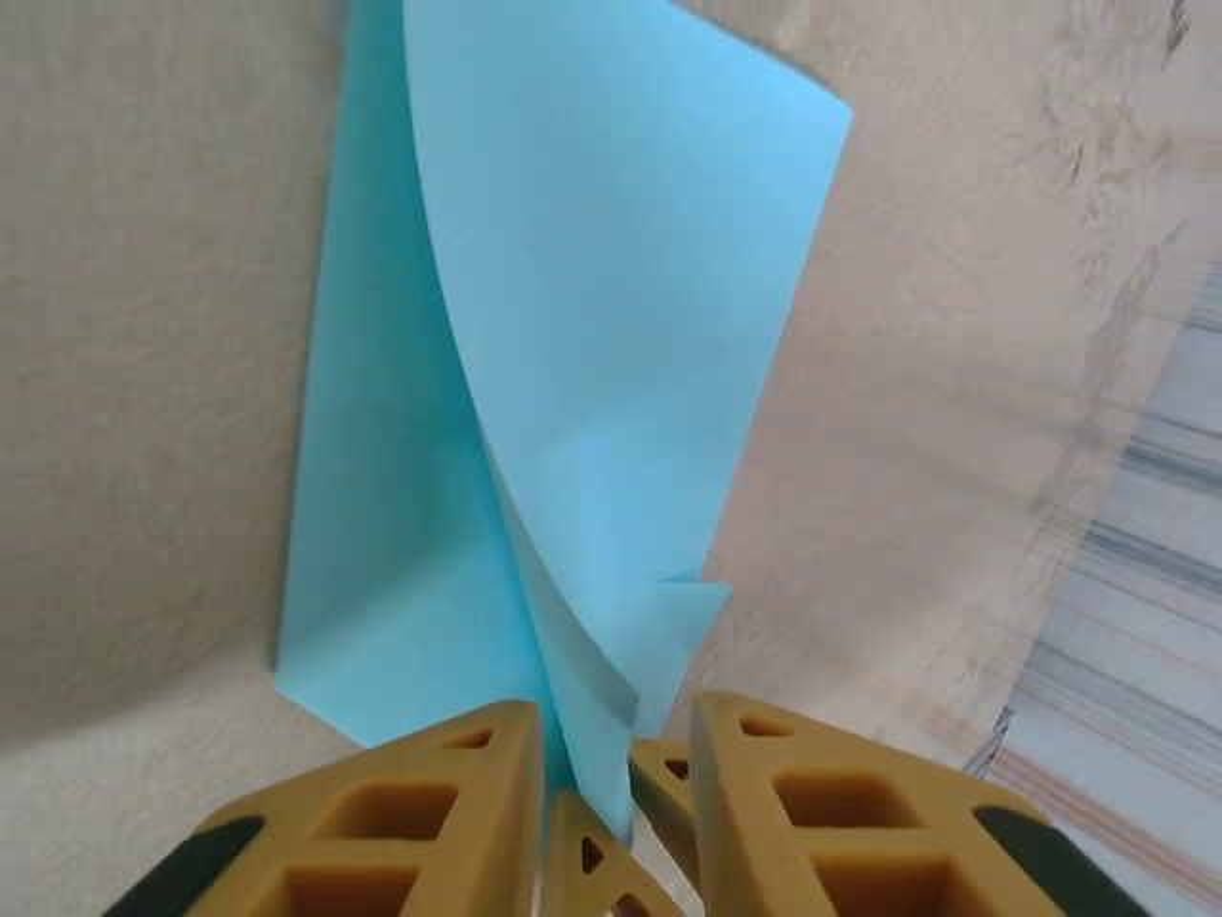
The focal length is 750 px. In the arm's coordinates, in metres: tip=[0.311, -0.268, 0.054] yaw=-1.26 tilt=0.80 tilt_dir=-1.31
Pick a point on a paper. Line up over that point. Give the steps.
Paper: at (510, 491)
Going straight down, the gripper lands at: (441, 594)
Gap right in the picture ~ 0.013 m
Gap up in the picture ~ 0.012 m
Picture right, in the arm's axes = (cos(yaw), sin(yaw)) = (cos(-1.26), sin(-1.26)) = (0.306, -0.952)
Picture up, in the arm's axes = (-sin(yaw), cos(yaw)) = (0.952, 0.306)
Move = gap right * picture right + gap up * picture up = 0.013 * (0.306, -0.952) + 0.012 * (0.952, 0.306) = (0.015, -0.009) m
Goal = tip + move = (0.311, -0.268) + (0.015, -0.009) = (0.326, -0.277) m
Distance to move = sqrt(0.015**2 + (-0.009)**2) = 0.017 m
Lined up to begin with (within 0.02 m)? 0.017 < 0.02, so yes
